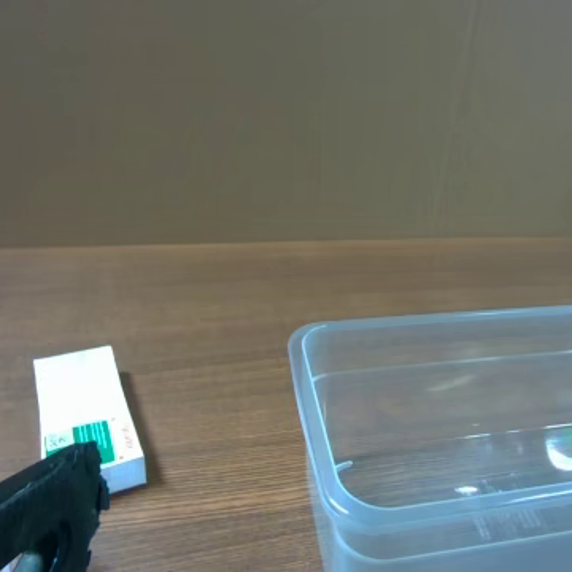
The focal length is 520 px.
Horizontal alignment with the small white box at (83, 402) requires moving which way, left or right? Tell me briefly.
It's left for the small white box.

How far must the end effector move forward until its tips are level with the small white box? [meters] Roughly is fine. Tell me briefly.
Roughly 0.18 metres.

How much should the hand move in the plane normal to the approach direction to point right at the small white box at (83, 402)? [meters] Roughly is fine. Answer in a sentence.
Move the gripper 0.17 metres to the left and 0.13 metres down.

